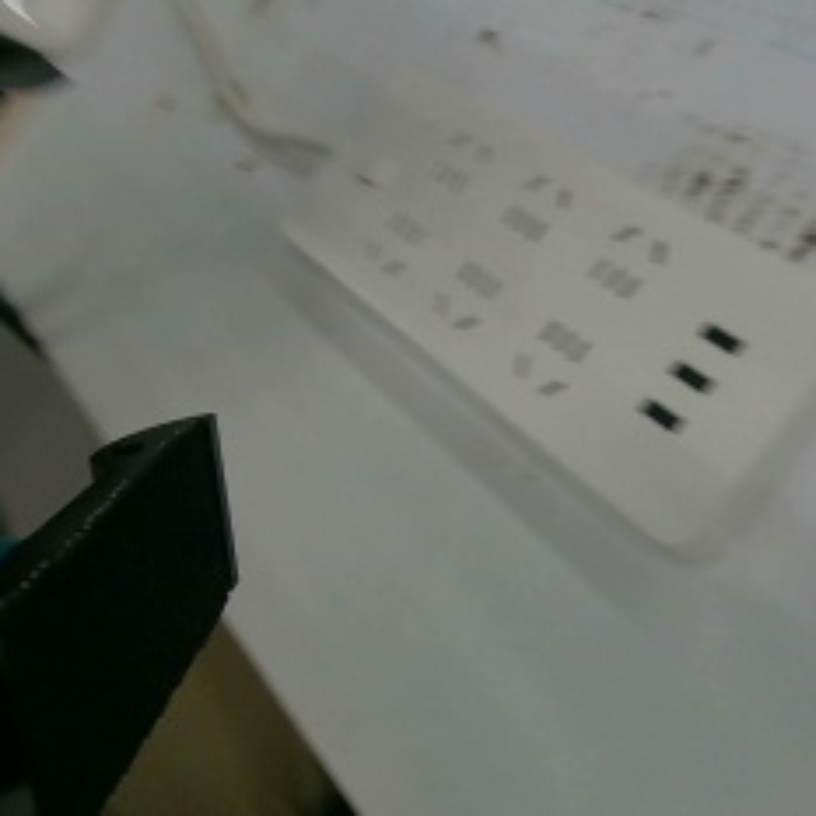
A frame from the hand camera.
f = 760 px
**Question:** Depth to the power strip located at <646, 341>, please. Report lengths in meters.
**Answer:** ~0.228 meters

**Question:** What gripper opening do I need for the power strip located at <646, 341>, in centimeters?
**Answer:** ~8.3 centimeters

